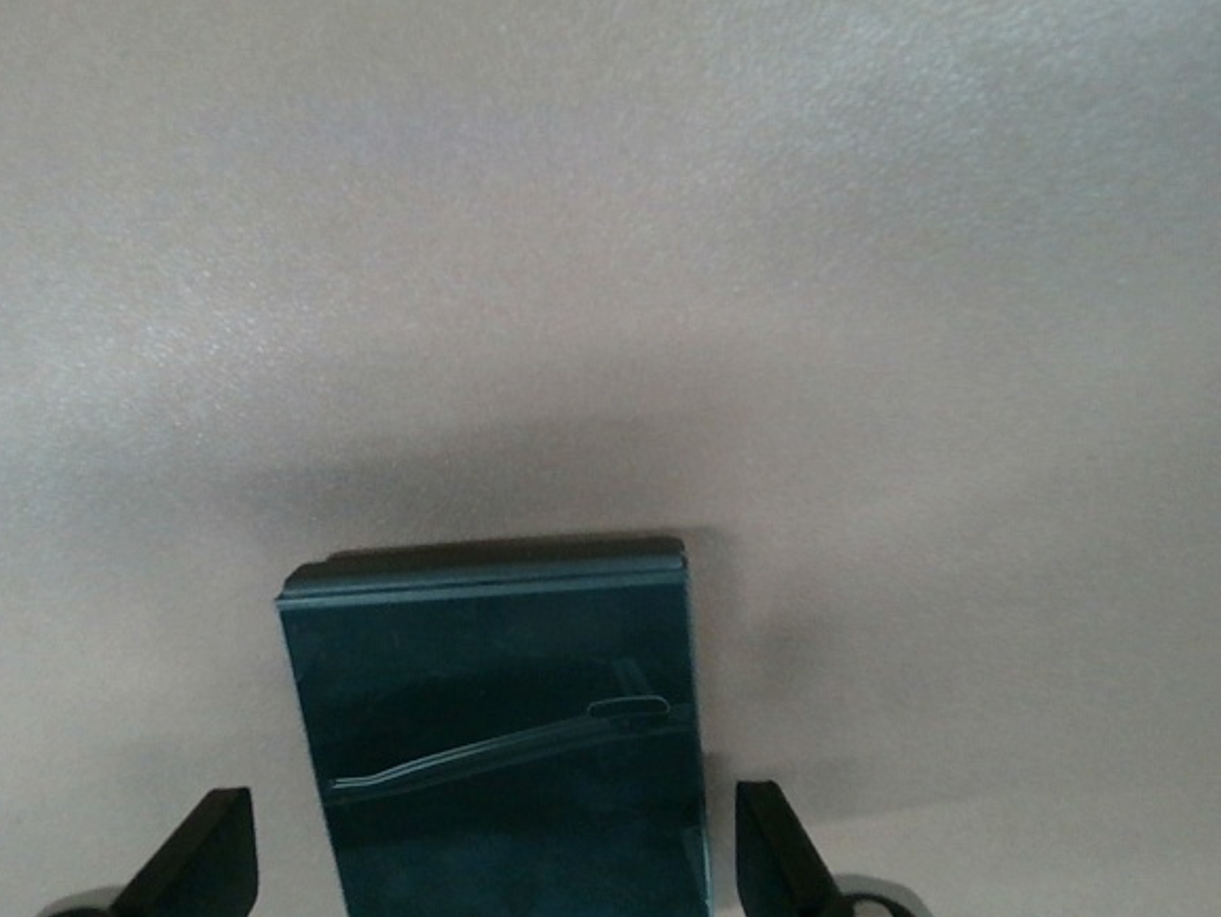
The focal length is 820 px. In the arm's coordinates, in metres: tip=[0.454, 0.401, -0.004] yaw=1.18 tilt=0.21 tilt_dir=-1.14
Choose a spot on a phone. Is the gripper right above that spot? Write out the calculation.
Phone: at (503, 763)
Going straight down, the gripper lands at: (496, 799)
Error right in the image ~ 0.007 m
Error up in the image ~ 0.023 m
Image right, in the arm's axes = (cos(yaw), sin(yaw)) = (cos(1.18), sin(1.18)) = (0.381, 0.925)
Image up, in the arm's axes = (-sin(yaw), cos(yaw)) = (-0.925, 0.381)
Move = error right * image right + error up * image up = 0.007 * (0.381, 0.925) + 0.023 * (-0.925, 0.381) = (-0.019, 0.015) m
New position = tip + move = (0.454, 0.401) + (-0.019, 0.015) = (0.435, 0.416) m
Length of the move = sqrt((-0.019)**2 + 0.015**2) = 0.024 m
Lined up (within 0.02 m)? 0.024 >= 0.02, so no
